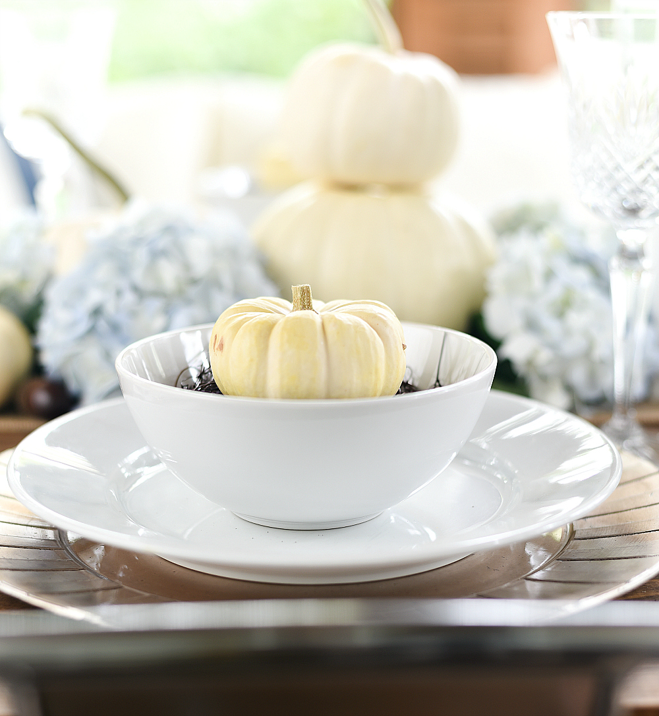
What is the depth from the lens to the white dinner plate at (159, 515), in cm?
38.5
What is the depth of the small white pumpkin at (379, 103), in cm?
83.8
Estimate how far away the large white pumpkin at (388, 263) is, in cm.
83.4
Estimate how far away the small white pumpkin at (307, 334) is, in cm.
38.1
